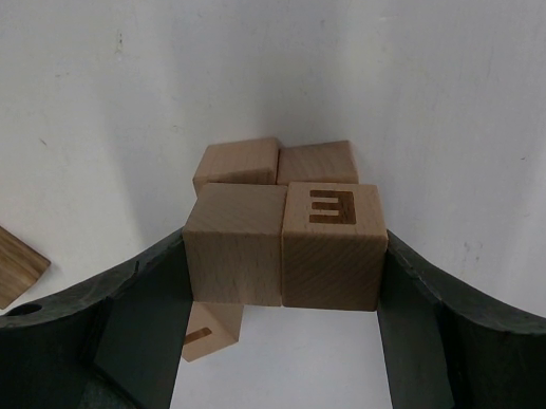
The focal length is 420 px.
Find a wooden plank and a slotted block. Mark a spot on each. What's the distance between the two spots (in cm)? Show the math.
Wooden plank: at (20, 264), depth ≈ 19.3 cm
Slotted block: at (243, 161), depth ≈ 15.7 cm
Gap across the image ≈ 12.0 cm
Depth gap = 19.3 - 15.7 = 3.6 cm
Straight-line distance = √(gap across the image² + depth gap²) = √(12.0² + 3.6²) = 12.5 cm
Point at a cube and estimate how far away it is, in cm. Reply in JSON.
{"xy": [212, 330], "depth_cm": 18.8}
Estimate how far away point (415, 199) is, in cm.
18.8
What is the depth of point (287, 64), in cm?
15.8
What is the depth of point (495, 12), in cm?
14.9
